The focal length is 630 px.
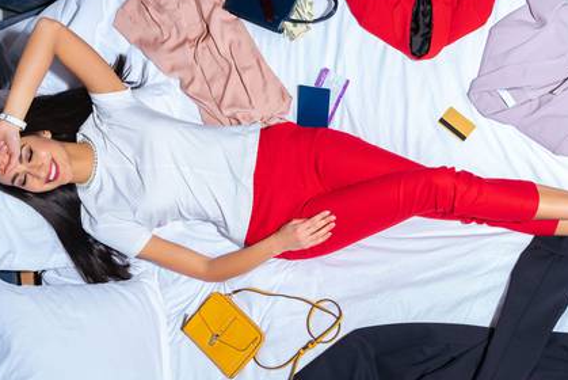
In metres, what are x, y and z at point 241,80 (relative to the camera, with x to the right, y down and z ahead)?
(-0.14, -0.38, 2.19)

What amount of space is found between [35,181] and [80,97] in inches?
16.4

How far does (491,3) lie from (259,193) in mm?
1011

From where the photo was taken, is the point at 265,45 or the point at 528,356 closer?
the point at 528,356

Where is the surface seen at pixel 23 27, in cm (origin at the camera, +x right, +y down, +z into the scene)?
(-91, -57, 228)

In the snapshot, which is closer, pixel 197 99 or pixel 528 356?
pixel 528 356

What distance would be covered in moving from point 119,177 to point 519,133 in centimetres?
129

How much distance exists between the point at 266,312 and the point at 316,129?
0.62 meters

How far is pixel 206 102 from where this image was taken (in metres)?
2.23

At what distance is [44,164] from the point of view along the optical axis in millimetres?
1827

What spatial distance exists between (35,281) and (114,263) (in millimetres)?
280

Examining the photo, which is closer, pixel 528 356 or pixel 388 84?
pixel 528 356

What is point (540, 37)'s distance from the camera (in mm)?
1954

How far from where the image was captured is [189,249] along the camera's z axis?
6.70 ft

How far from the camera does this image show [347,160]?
2.00m

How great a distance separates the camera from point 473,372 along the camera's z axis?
5.98ft

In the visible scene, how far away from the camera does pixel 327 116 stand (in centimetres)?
216

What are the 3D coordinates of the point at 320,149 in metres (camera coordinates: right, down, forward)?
(0.12, -0.13, 2.04)

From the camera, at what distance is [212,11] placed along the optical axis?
7.33 feet

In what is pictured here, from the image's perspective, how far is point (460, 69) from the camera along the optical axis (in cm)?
207

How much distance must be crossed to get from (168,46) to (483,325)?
4.63ft
